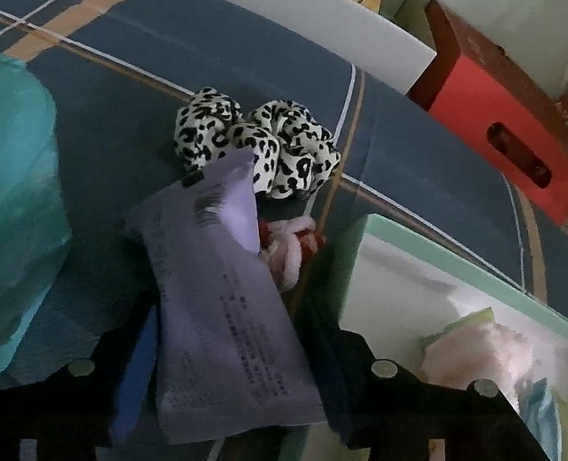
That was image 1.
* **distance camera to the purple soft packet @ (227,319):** 10.5 centimeters.
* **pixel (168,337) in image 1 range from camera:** 10.4 centimeters.
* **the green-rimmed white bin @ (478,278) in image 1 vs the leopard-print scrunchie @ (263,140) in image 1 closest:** The leopard-print scrunchie.
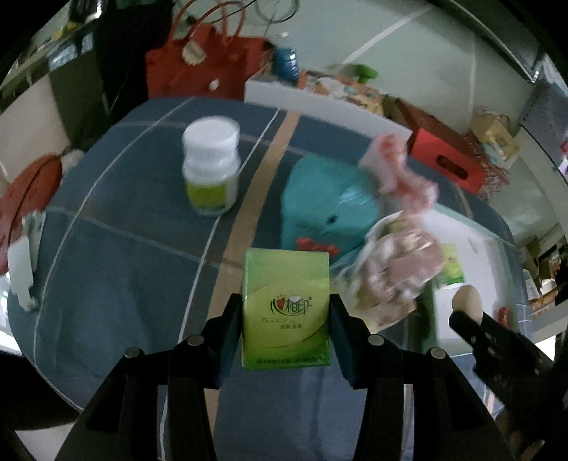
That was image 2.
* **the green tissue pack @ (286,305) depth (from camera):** 10.5 centimeters.
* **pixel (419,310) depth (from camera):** 23.1 centimeters.
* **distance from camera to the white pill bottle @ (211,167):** 18.7 centimeters.
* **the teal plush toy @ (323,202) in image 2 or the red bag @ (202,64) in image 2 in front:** The teal plush toy.
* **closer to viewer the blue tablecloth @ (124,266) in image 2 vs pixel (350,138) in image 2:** The blue tablecloth @ (124,266) in image 2.
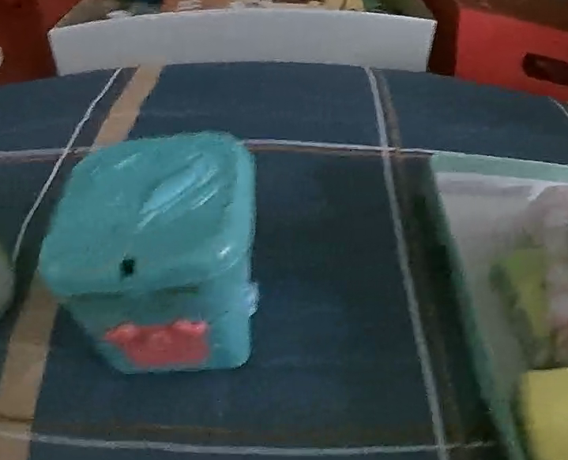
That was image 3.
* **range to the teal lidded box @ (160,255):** 16.3 centimeters.
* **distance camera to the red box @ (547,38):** 52.0 centimeters.
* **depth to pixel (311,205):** 30.5 centimeters.
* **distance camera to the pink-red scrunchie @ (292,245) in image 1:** 14.2 centimeters.
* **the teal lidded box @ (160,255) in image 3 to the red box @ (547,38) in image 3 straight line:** 57.5 centimeters.
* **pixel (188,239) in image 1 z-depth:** 11.3 centimeters.
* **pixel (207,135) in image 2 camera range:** 17.6 centimeters.
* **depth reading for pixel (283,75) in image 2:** 55.8 centimeters.
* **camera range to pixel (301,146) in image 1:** 18.5 centimeters.
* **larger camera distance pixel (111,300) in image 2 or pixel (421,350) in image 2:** Pixel (421,350) in image 2.
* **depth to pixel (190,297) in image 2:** 20.0 centimeters.
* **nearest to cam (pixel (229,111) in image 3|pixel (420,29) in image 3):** Pixel (229,111) in image 3.
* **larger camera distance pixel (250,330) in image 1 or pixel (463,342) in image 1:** Pixel (463,342) in image 1.
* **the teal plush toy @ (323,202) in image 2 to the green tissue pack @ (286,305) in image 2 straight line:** 10.2 centimeters.
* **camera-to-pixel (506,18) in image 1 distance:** 48.5 centimeters.
